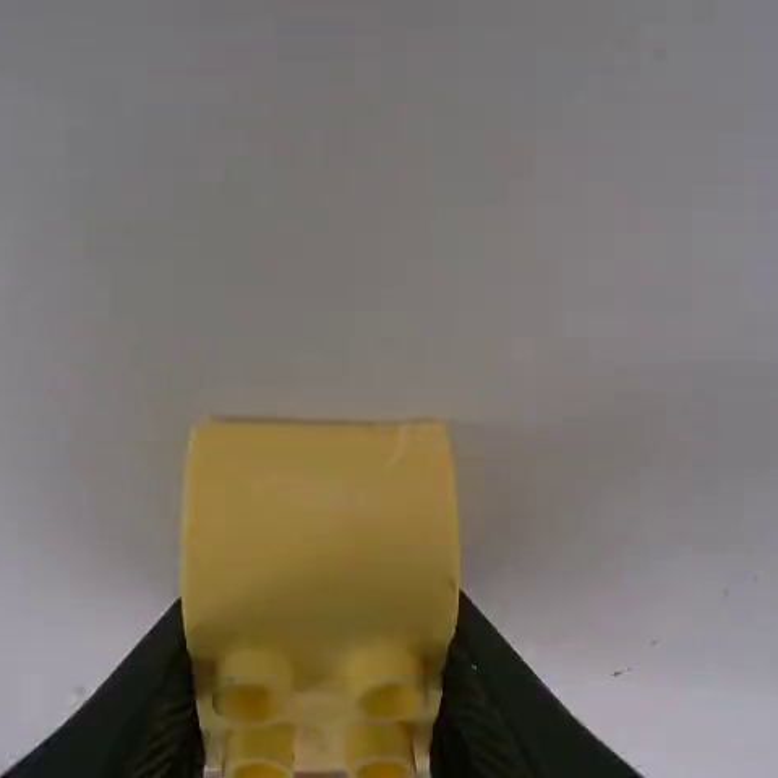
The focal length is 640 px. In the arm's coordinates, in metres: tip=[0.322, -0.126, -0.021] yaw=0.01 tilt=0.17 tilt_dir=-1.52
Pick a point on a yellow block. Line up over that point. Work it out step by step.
Yellow block: pixel (320, 537)
Spot straight below the gripper: (320, 624)
Error right in the image ~ -0.001 m
Error up in the image ~ 0.028 m
Image right, in the arm's axes = (cos(yaw), sin(yaw)) = (cos(0.01), sin(0.01)) = (1.000, 0.010)
Image up, in the arm's axes = (-sin(yaw), cos(yaw)) = (-0.010, 1.000)
Move = error right * image right + error up * image up = -0.001 * (1.000, 0.010) + 0.028 * (-0.010, 1.000) = (-0.001, 0.028) m
Target = tip + move = (0.322, -0.126) + (-0.001, 0.028) = (0.321, -0.098) m
Distance to move = sqrt((-0.001)**2 + 0.028**2) = 0.028 m
Already lined up (within 0.02 m)? 0.028 >= 0.02, so no
